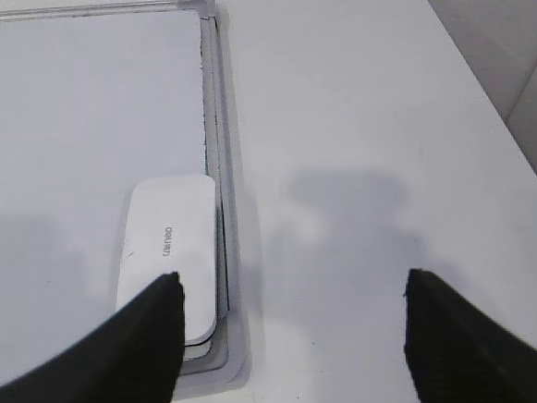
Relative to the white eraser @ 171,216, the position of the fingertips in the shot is lower.
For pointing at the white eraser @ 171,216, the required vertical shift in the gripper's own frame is down.
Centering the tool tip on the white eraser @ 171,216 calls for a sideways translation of 0.083 meters to the left.
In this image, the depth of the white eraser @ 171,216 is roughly 0.320 meters.
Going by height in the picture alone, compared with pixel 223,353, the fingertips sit higher.
